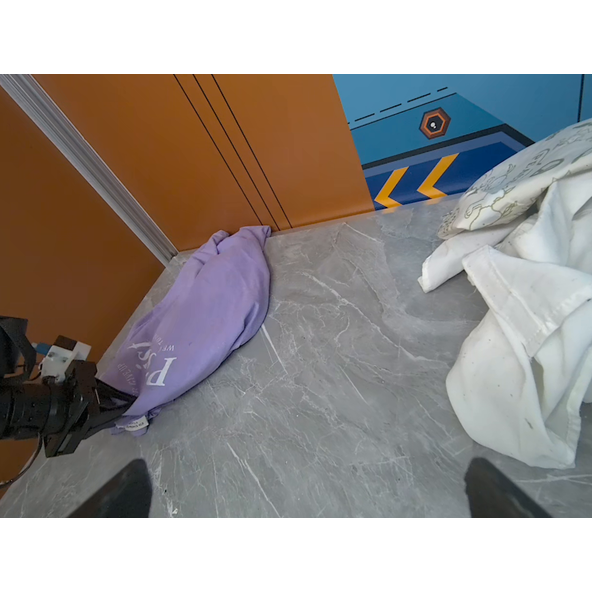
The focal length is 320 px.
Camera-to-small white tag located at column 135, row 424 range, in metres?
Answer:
approx. 0.503 m
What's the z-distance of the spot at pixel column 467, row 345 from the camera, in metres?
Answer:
approx. 0.321 m
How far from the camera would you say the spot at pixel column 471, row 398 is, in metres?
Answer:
approx. 0.295 m
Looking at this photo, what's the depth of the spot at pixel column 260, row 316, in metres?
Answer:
approx. 0.556 m
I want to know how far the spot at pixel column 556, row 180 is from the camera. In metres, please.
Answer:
approx. 0.271 m
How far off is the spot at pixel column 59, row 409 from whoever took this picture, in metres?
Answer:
approx. 0.394 m
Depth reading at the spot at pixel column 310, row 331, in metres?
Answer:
approx. 0.495 m
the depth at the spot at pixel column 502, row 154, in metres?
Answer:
approx. 0.507 m
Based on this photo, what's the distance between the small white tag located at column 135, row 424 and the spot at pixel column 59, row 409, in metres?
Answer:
approx. 0.128 m
